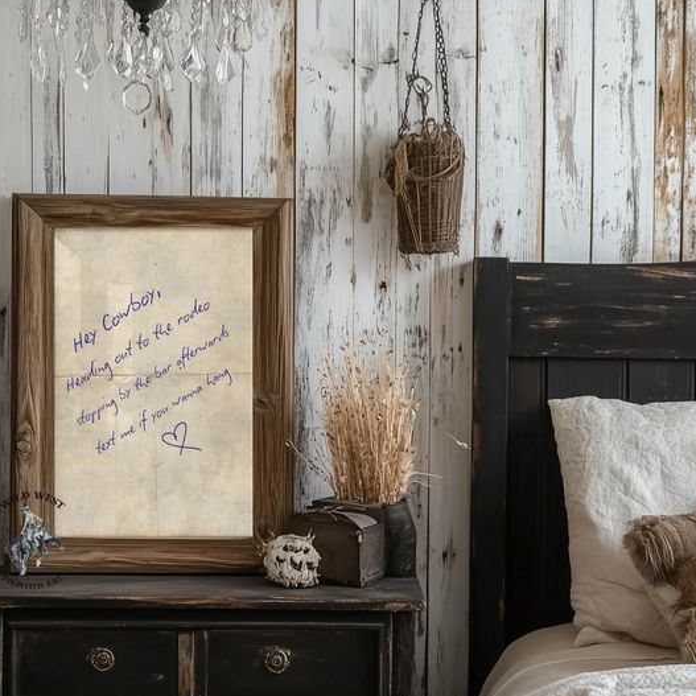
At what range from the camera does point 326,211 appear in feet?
8.24

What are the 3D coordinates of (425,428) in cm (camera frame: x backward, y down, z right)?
(-252, 20, 19)

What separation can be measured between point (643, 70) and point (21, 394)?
67.3 inches

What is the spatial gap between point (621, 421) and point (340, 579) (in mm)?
714

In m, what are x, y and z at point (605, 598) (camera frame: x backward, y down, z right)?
(-2.12, 0.52, 0.54)

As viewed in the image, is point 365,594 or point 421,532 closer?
point 365,594

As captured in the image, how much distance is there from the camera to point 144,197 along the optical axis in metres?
2.45

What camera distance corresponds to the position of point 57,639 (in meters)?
2.17

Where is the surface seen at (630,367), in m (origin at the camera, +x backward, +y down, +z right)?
(-2.45, 0.05, 0.69)

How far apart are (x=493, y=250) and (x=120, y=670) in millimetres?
1287

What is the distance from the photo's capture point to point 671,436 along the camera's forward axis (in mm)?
2231

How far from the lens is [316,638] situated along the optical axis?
7.02 ft

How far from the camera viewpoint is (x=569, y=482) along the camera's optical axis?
7.40ft

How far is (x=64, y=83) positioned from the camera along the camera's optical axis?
2.52m

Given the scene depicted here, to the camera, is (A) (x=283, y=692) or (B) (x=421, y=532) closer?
(A) (x=283, y=692)

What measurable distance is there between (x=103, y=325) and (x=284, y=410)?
1.58 feet

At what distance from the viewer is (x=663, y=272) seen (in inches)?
95.6

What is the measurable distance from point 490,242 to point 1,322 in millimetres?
1219

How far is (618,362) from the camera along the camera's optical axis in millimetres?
2457

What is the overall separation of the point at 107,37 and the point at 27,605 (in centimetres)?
133
